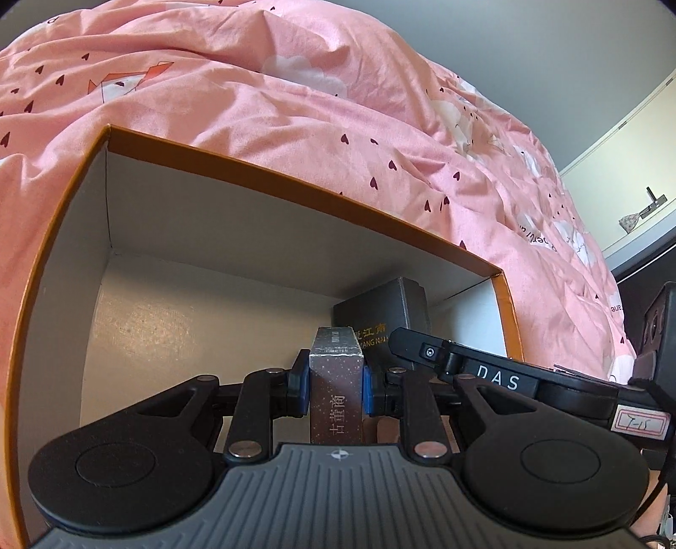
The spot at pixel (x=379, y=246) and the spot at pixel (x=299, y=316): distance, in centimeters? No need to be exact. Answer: 9 cm.
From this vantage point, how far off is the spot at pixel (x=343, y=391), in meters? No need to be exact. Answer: 0.12 m.
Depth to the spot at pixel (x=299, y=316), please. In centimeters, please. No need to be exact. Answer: 25 cm.
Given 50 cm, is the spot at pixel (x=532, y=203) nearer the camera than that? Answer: No.
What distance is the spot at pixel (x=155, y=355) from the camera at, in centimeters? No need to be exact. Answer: 18 cm.
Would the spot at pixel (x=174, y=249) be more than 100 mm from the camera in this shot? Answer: Yes.
